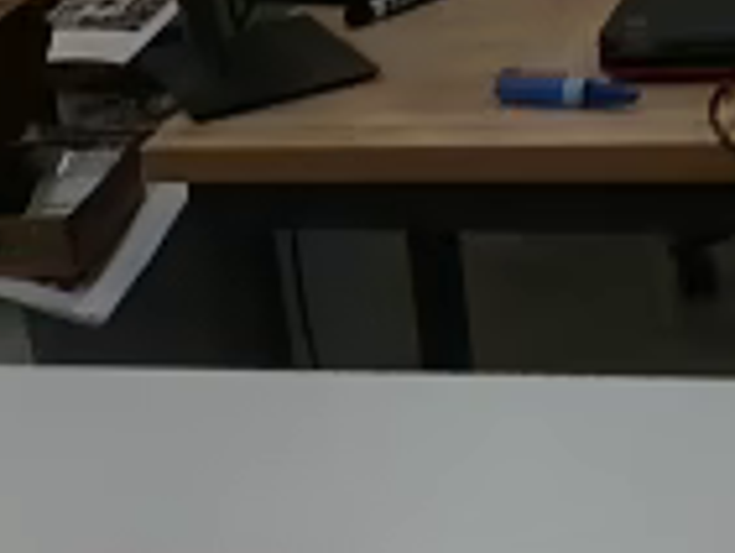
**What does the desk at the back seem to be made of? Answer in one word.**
Wood

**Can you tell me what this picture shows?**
A blurry view over a pale surface in front toward a desk holding a blue marker, a dark stand base and a black object with a red edge, with a brown box and papers off to the left.

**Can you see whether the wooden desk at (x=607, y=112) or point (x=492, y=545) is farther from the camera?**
The wooden desk at (x=607, y=112)

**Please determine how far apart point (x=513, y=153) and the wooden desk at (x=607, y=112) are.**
7.9 cm

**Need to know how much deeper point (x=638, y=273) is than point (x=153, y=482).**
186.8 cm

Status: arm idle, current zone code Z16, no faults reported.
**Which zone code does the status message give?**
Zone code Z16

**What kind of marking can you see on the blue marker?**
It has a paler, light blue band around it near the middle.

